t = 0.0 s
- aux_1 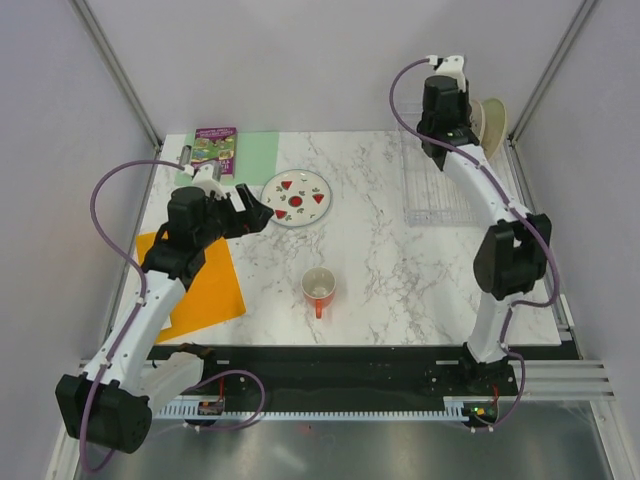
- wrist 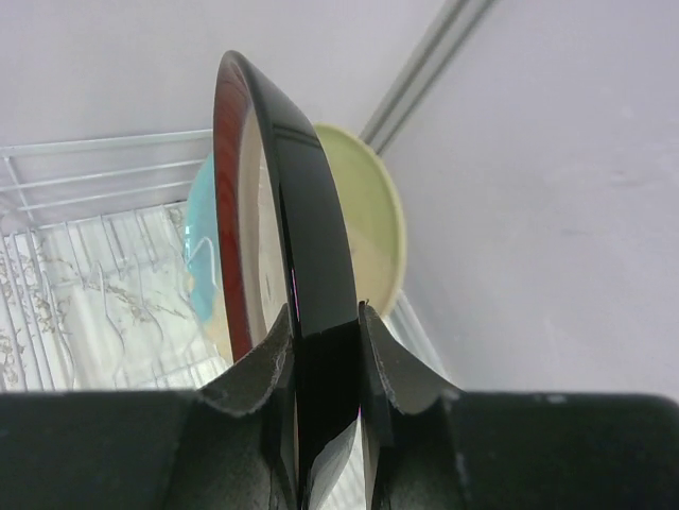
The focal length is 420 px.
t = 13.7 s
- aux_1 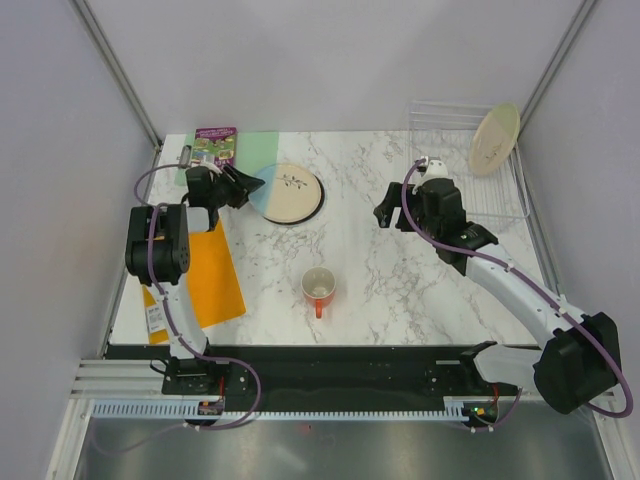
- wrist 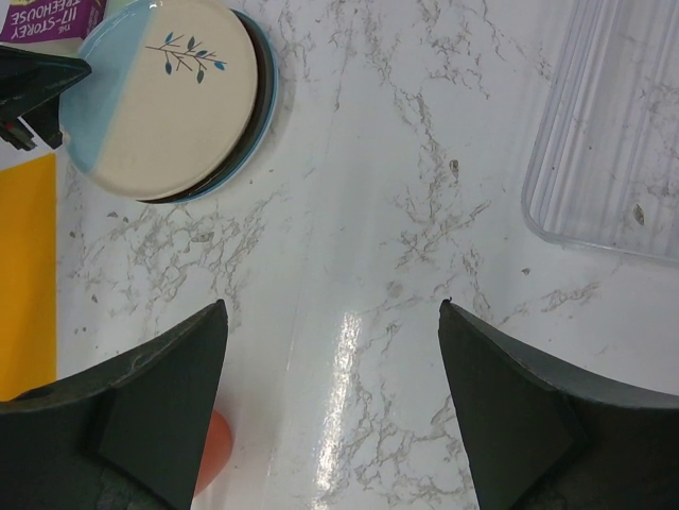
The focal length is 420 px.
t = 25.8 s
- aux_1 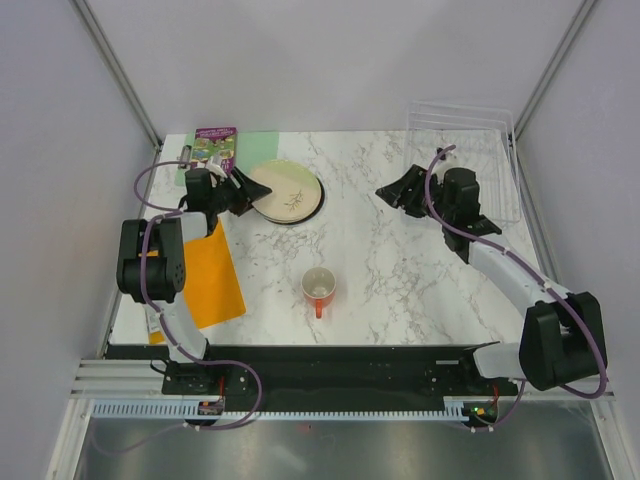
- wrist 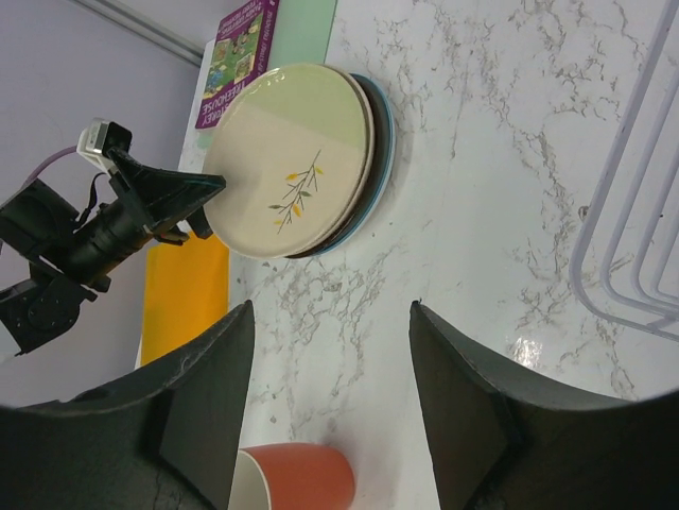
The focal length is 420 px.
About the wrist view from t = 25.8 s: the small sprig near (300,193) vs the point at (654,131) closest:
the point at (654,131)
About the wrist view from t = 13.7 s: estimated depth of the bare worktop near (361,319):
33.3 centimeters
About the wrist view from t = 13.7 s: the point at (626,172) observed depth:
28.1 centimeters
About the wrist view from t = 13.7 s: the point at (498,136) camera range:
31.8 centimeters
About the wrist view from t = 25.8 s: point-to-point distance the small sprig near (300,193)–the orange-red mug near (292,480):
26.0 centimeters
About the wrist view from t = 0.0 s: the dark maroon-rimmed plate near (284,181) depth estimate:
11.5 centimeters
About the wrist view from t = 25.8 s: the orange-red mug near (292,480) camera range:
31.7 centimeters
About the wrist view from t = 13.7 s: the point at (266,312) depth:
36.3 centimeters
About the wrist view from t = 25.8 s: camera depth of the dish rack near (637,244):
25.5 centimeters
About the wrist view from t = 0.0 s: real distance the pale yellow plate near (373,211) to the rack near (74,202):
28.7 centimeters
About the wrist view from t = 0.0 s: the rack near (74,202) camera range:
39.2 centimeters
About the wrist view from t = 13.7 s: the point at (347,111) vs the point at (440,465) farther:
the point at (347,111)
